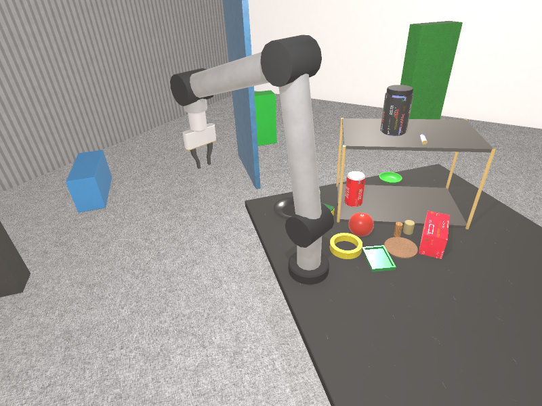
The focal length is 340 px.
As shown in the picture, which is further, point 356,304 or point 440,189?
point 440,189

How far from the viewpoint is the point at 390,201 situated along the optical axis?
130.4 cm

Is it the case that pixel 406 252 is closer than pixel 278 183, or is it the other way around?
pixel 406 252

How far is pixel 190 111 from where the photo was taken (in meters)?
1.05

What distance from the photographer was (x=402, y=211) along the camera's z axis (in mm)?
1248

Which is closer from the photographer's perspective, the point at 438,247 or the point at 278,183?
the point at 438,247

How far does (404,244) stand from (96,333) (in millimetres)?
1547

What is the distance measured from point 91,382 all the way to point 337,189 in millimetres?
1367

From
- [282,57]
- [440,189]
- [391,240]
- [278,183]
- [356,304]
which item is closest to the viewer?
[282,57]

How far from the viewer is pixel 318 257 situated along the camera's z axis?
38.06 inches

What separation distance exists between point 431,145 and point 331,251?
0.45 metres

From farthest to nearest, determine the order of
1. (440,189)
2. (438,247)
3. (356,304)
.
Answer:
(440,189)
(438,247)
(356,304)

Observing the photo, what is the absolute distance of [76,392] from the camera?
1478 mm

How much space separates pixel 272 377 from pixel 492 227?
1066mm

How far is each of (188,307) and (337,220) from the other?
1048mm

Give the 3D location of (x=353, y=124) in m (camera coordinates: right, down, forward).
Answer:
(0.295, -0.283, 1.227)

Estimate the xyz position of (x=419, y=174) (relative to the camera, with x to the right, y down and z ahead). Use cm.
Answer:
(64.9, -12.3, 149.3)

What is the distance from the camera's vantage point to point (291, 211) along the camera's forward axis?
1290 mm

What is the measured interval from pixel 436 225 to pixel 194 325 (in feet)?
4.14

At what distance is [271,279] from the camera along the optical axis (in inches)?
78.57

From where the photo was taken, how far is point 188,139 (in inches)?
43.23

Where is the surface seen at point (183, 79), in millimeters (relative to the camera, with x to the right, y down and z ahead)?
(-250, -352, 975)

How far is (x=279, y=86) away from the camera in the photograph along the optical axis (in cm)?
73.6
